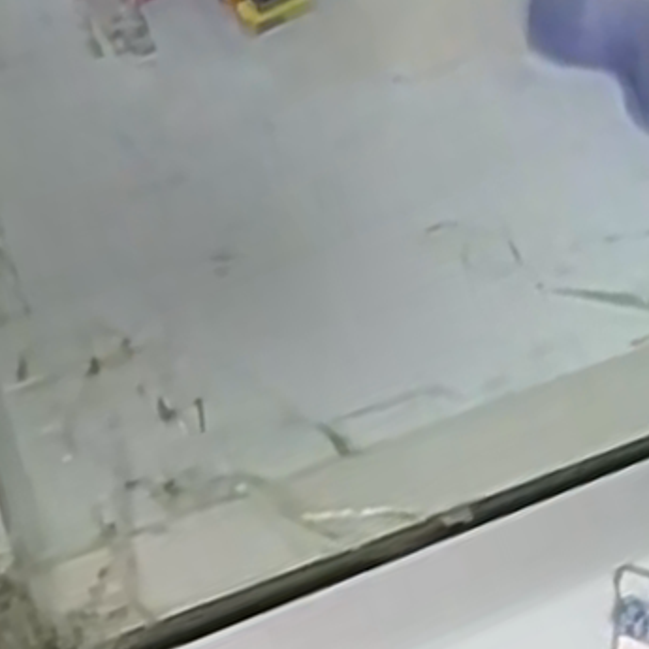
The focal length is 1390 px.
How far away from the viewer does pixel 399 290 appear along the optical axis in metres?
0.420

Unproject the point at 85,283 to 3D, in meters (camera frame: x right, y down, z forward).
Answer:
(-0.072, -0.013, 0.421)

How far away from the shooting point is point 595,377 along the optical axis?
40.6cm

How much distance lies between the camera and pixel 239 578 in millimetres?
373

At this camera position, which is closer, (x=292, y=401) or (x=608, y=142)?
(x=292, y=401)

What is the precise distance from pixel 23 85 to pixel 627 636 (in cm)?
25.5

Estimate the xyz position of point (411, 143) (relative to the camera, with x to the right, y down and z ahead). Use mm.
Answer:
(28, -59, 451)

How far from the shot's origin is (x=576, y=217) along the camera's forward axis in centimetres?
43.5

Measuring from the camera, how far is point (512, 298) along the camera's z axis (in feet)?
1.376

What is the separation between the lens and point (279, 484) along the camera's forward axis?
38.6 centimetres

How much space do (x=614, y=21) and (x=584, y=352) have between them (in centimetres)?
11.3

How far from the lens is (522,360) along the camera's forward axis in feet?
1.341

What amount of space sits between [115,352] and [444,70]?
0.489 feet

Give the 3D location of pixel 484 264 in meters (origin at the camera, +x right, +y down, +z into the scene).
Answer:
(0.049, -0.019, 0.426)

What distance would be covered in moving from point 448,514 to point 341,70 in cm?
16.1

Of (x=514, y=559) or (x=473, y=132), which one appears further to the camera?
(x=473, y=132)

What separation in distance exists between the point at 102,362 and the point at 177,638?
0.084 meters

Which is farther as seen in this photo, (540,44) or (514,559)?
(540,44)

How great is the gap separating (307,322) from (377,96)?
0.091 metres

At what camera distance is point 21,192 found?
1.427 feet

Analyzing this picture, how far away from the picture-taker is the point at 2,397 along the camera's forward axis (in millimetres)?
399
